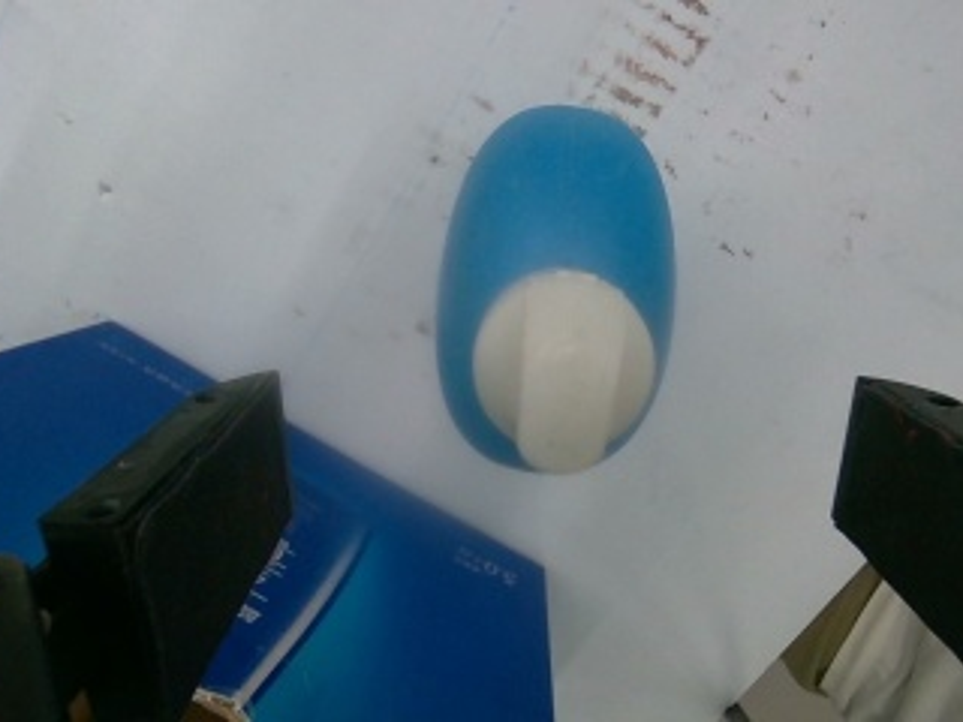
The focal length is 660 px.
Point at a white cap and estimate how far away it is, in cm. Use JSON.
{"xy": [564, 350], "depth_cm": 11.0}
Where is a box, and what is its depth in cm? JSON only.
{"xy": [392, 630], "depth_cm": 23.3}
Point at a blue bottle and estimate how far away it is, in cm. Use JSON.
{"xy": [555, 278], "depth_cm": 11.8}
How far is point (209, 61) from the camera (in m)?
0.283
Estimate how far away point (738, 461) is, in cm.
33.1
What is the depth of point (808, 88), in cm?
28.4
